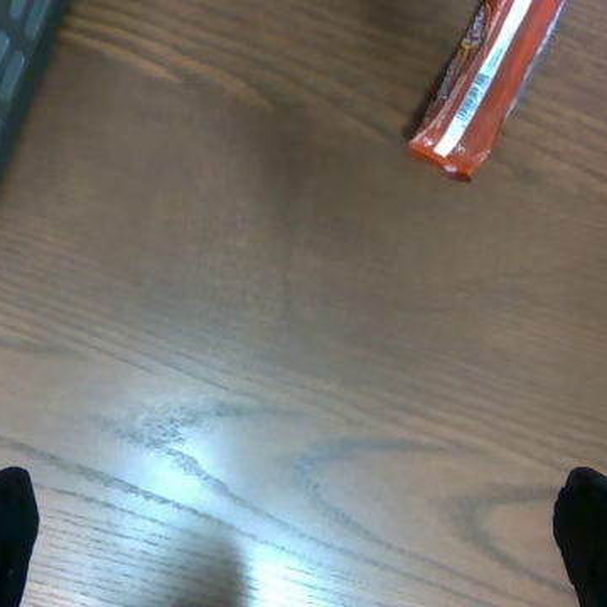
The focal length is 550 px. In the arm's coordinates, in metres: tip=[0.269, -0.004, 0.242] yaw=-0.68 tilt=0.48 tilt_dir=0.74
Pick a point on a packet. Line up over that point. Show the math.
Packet: at (510, 32)
Where the gripper would land: (261, 363)
Gap right in the image ≈ 0.145 m
Gap up in the image ≈ 0.201 m
Image right, in the arm's axes = (cos(yaw), sin(yaw)) = (cos(-0.68), sin(-0.68)) = (0.778, -0.629)
Image up, in the arm's axes = (-sin(yaw), cos(yaw)) = (0.629, 0.778)
Move = gap right * image right + gap up * image up = 0.145 * (0.778, -0.629) + 0.201 * (0.629, 0.778) = (0.239, 0.065) m
Goal = tip + move = (0.269, -0.004) + (0.239, 0.065) = (0.508, 0.061) m
Distance to move = sqrt(0.239^2 + 0.065^2) = 0.248 m
Lined up before the move (within 0.02 m)? 0.248 >= 0.02, so no
